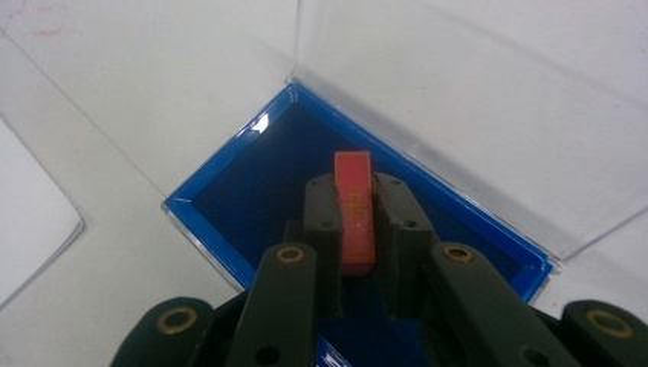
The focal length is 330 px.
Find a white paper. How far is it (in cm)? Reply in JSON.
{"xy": [29, 222], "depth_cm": 16.3}
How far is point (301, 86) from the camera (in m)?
0.157
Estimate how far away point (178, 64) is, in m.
0.195
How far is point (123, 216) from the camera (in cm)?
16.1
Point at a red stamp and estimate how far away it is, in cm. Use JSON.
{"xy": [353, 210], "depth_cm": 9.5}
